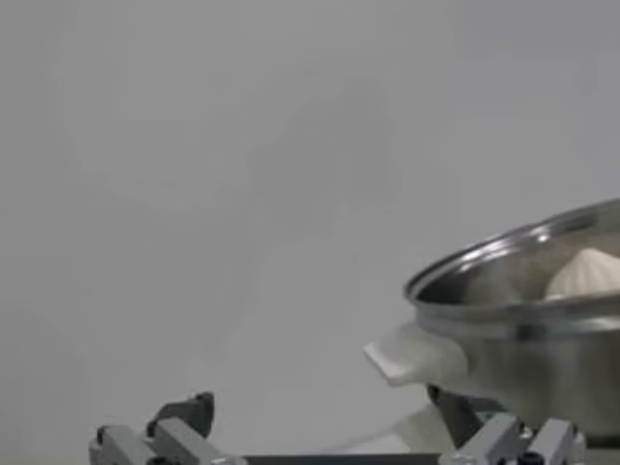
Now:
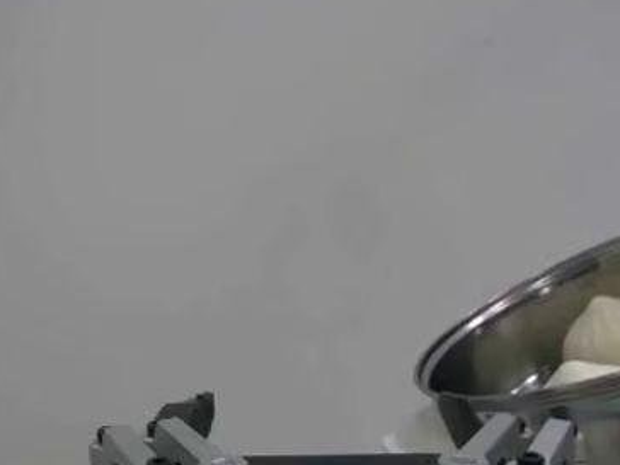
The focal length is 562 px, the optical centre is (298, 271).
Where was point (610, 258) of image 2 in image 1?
[608, 216]
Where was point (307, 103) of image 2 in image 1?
[336, 21]
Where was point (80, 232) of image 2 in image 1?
[90, 117]
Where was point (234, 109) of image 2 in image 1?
[262, 16]
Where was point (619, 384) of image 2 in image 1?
[594, 305]
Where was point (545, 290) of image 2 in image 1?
[541, 238]
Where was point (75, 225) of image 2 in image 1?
[86, 109]
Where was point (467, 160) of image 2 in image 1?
[485, 107]
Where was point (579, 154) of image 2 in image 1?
[595, 119]
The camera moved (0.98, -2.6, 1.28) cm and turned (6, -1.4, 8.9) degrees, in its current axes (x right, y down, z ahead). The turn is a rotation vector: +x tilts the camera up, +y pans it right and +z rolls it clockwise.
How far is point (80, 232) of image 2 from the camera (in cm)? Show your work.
Same point in image 1: (90, 117)
Lens distortion: small
With the camera's turn undone = (90, 117) rotated by (-6, 1.4, -8.9) degrees = (93, 211)
Parallax in y = 211 - 232 = -21 px
Pixels from centre = 211 - 271 = -60 px
Depth = (focal length × move down - pixels from centre × move ahead) / parallax = (562 × (-2.6) - (-60) × 1.28) / (-21) = (-1461.2 - (-76.8)) / (-21) = -1384.4 / (-21) = 65.9 cm
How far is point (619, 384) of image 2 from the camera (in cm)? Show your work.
Same point in image 1: (594, 305)
Lens distortion: small
With the camera's turn undone = (594, 305) rotated by (-6, 1.4, -8.9) degrees = (620, 317)
Parallax in y = 317 - 384 = -67 px
Pixels from centre = 317 - 271 = 46 px
Depth = (focal length × move down - pixels from centre × move ahead) / parallax = (562 × (-2.6) - 46 × 1.28) / (-67) = (-1461.2 - 58.88) / (-67) = -1520.08 / (-67) = 22.7 cm
